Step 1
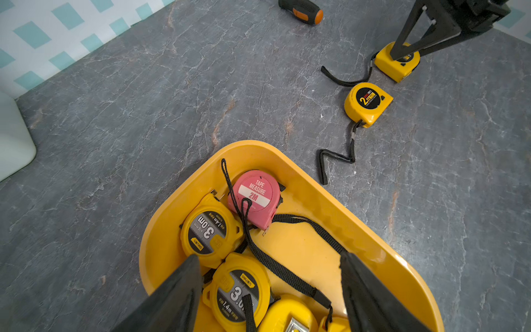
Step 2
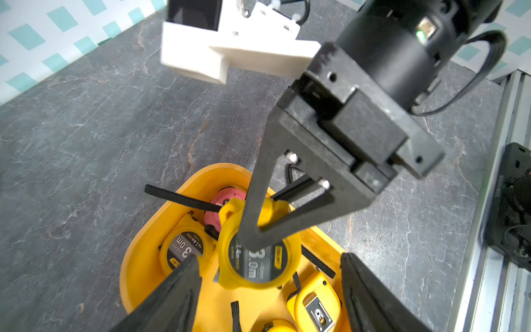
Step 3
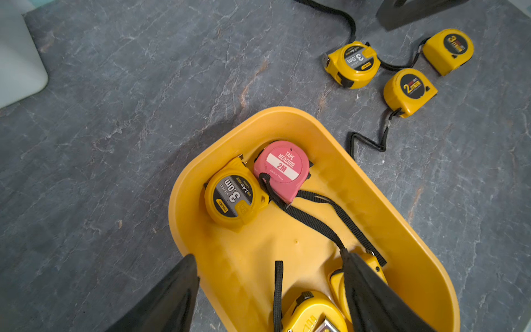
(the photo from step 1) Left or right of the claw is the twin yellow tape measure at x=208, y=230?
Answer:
left
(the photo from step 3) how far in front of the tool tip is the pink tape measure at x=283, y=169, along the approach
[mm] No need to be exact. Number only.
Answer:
118
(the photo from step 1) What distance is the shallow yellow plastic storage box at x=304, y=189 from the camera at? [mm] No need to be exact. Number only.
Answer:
198
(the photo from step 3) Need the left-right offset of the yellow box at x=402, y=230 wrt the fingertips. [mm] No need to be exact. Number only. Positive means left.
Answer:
-119
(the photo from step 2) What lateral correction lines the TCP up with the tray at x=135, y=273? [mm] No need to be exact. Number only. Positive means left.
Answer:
+130
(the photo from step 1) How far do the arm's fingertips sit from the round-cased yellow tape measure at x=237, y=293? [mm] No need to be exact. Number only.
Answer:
107
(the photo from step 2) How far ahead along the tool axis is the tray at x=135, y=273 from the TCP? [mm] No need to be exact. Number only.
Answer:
53
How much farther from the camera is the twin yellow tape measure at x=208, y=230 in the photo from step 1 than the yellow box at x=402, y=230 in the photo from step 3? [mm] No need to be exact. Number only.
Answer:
31
